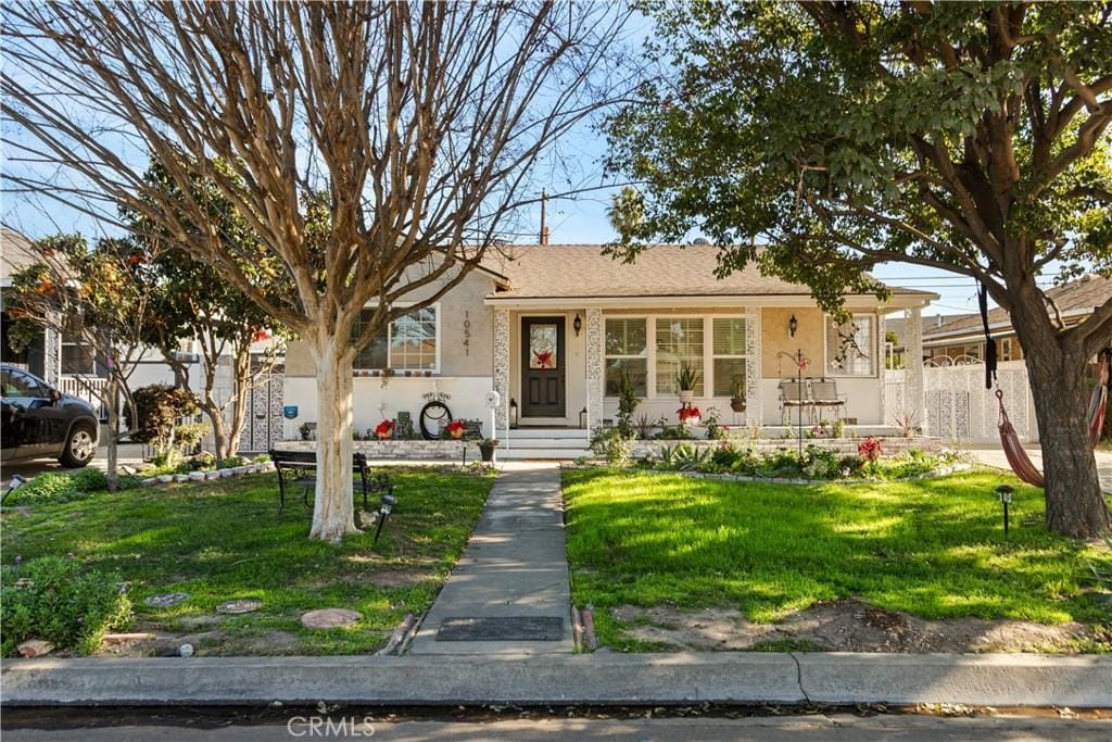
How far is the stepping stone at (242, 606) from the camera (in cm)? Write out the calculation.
Edge pixels: (216, 609), (263, 604)
Actual span ≈ 35.7 cm
Span in the image = √((263 - 216)² + (609 - 604)²) = 47 px
Focal length ≈ 710 px
Distance from the camera = focal length × actual span / span in the image = 710 × 35.7 / 47 = 539.3 cm
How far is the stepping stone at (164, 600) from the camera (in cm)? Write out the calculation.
Edge pixels: (144, 603), (188, 598)
Actual span ≈ 34.6 cm
Span in the image = √((188 - 144)² + (603 - 598)²) = 44 px
Distance from the camera = focal length × actual span / span in the image = 710 × 34.6 / 44 = 558.3 cm
